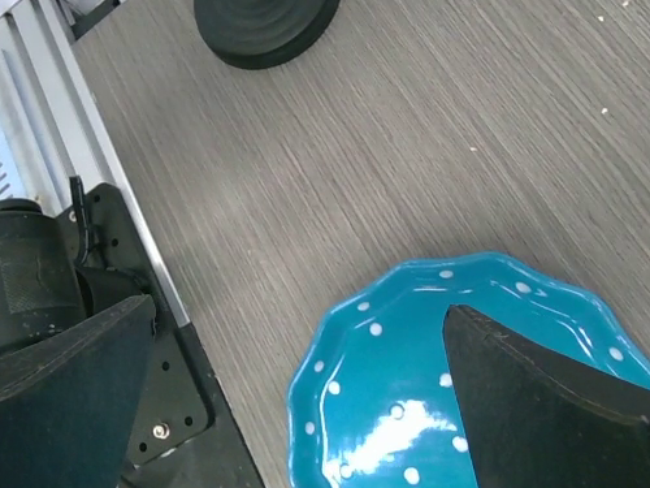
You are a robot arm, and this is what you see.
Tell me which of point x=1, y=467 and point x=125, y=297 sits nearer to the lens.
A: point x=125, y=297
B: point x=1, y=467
B
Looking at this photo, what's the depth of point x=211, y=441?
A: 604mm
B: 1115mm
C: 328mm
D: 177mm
C
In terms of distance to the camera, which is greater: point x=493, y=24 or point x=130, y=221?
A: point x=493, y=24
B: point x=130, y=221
B
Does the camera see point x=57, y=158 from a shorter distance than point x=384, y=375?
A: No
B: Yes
A
